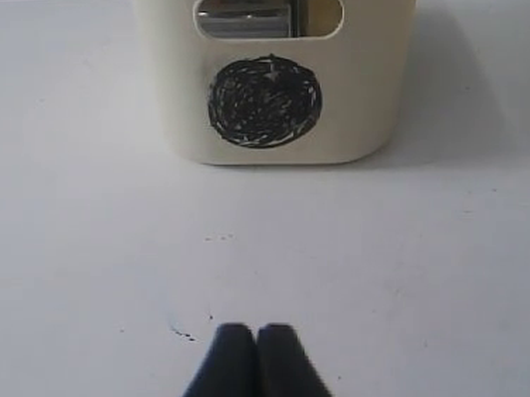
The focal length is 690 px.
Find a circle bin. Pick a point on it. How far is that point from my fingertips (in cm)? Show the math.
Where the fingertips would meet: at (255, 374), depth ≈ 12.0 cm
Circle bin: at (262, 97), depth ≈ 40.5 cm
Forward = object depth − fingertip depth = 40.5 − 12.0 = 28.5 cm
Right of the fingertips ≈ 0.8 cm
Down from the fingertips ≈ -8.6 cm
Distance = √(forward² + right² + down²) = √(28.5² + 0.8² + (-8.6)²) = 29.8 cm
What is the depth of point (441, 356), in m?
0.31
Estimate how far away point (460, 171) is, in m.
0.43
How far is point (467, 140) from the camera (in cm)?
46.1
